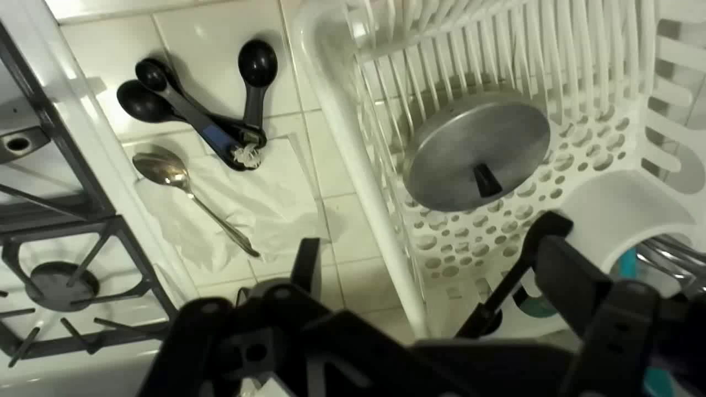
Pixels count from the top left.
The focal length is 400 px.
1. Determine whether the metal spoon at 215,217 or the steel lid at 485,149 is closer to the camera.
the steel lid
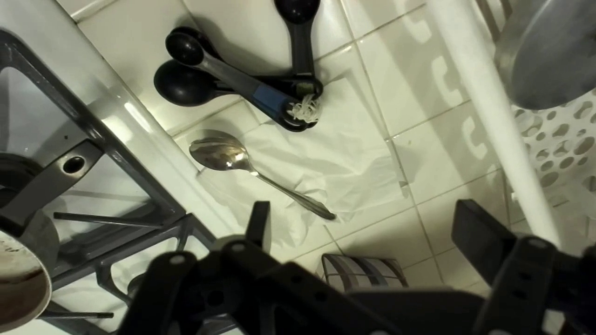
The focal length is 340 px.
2. Determine whether the crumpled white tissue at 354,172 or the spot at pixel 72,320 is closer to the camera.
the crumpled white tissue at 354,172
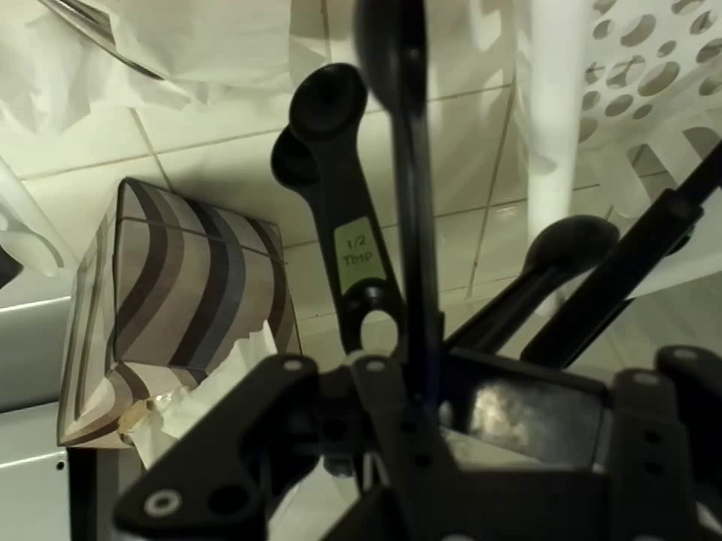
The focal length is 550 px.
3. Determine whether the spot at pixel 165,473 or the spot at pixel 33,30 is closer to the camera.
the spot at pixel 165,473
